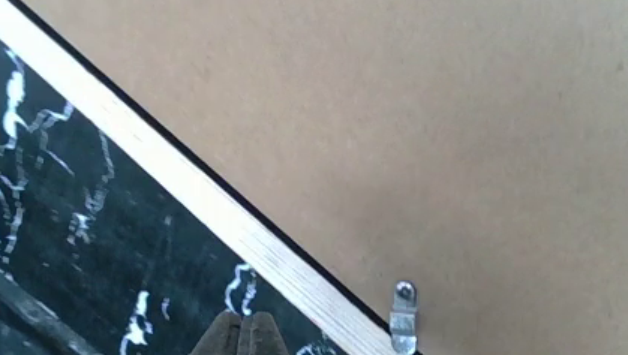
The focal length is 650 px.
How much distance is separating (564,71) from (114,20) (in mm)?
150

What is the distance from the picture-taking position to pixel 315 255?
0.210 meters

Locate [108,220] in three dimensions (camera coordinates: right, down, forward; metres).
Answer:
(-0.086, 0.018, 0.268)

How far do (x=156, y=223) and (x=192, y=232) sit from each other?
0.059 ft

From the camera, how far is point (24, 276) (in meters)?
0.299

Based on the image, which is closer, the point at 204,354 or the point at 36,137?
the point at 204,354

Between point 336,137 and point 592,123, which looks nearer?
point 592,123

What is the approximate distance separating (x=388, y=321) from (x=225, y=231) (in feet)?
0.203

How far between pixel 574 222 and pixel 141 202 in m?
0.161

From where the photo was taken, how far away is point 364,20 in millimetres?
196

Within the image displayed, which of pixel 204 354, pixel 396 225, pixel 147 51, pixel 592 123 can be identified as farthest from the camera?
pixel 147 51

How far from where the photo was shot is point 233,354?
0.110m

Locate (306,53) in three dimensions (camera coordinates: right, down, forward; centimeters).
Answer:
(-0.3, -3.7, 20.4)

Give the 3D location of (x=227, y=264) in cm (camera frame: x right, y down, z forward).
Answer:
(-3.3, 3.3, 24.4)

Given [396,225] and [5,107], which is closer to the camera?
[396,225]

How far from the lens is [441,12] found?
0.187 metres

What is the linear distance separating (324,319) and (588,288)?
7.8 centimetres

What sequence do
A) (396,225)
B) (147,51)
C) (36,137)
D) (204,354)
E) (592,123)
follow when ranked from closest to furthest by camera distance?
1. (204,354)
2. (592,123)
3. (396,225)
4. (147,51)
5. (36,137)

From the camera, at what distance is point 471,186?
0.620 ft

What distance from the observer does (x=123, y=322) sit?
10.79 inches

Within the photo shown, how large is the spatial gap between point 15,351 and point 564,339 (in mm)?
261

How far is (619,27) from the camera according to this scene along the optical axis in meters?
0.168

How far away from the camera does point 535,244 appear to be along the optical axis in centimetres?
18.4
